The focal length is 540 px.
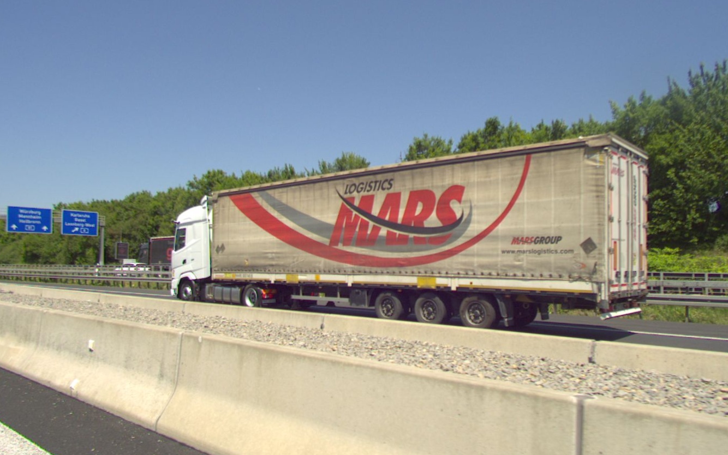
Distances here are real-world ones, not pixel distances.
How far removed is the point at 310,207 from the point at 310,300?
2.74 meters

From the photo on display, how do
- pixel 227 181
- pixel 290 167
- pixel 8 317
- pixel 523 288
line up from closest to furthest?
pixel 8 317 → pixel 523 288 → pixel 227 181 → pixel 290 167

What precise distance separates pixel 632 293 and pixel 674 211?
1.60 m

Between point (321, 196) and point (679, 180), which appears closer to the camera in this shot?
point (679, 180)

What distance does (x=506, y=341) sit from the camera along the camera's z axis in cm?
1116

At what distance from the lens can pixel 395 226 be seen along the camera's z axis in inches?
544

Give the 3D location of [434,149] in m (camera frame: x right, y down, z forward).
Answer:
(7.14, -7.55, 54.72)

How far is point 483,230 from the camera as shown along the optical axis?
1215cm

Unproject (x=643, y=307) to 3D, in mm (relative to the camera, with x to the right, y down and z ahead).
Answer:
(5383, 1489, 10344)

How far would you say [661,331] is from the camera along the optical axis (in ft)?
42.4

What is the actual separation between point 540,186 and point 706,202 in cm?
302

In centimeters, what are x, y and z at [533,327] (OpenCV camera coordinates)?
(353, 203, 1120)

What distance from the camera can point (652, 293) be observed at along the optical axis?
9.78 m

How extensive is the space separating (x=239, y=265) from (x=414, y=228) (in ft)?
24.0

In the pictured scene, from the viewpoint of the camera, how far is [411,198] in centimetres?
1353

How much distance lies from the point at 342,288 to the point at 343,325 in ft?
3.61

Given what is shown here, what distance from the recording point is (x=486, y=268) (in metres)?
12.0

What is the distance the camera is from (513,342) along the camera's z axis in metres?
11.1

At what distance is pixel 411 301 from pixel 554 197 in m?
4.24

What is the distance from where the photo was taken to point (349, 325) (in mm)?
14243

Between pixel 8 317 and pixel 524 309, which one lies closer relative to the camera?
pixel 8 317

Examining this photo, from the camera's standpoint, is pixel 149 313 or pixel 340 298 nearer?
pixel 149 313

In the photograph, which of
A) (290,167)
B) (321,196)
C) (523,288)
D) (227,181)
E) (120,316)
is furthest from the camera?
(290,167)
